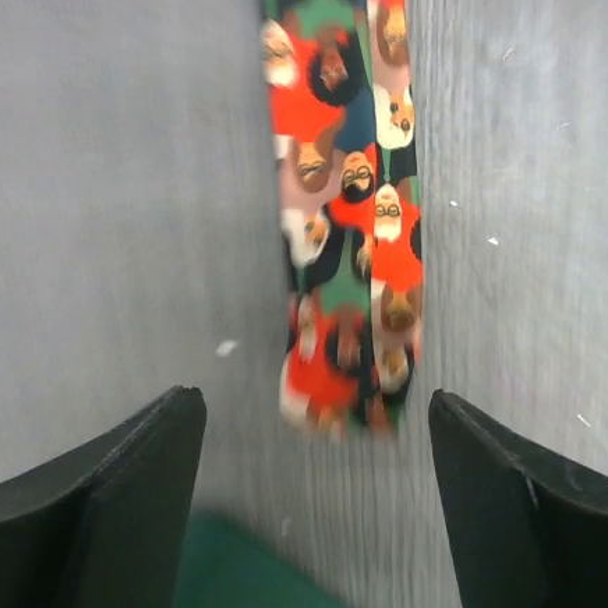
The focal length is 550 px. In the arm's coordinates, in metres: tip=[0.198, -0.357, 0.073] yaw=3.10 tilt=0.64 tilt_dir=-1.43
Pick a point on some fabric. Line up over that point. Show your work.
Fabric: at (336, 53)
Going straight down, the gripper lands at: (323, 381)
Offset right in the image ≈ 0.001 m
Offset up in the image ≈ 0.095 m
Image right, in the arm's axes = (cos(yaw), sin(yaw)) = (cos(3.10), sin(3.10)) = (-0.999, 0.042)
Image up, in the arm's axes = (-sin(yaw), cos(yaw)) = (-0.042, -0.999)
Move = offset right * image right + offset up * image up = 0.001 * (-0.999, 0.042) + 0.095 * (-0.042, -0.999) = (-0.005, -0.095) m
Goal = tip + move = (0.198, -0.357) + (-0.005, -0.095) = (0.193, -0.452) m
Length of the move = sqrt((-0.005)^2 + (-0.095)^2) = 0.095 m
Lined up before the move (within 0.02 m)? 0.095 >= 0.02, so no
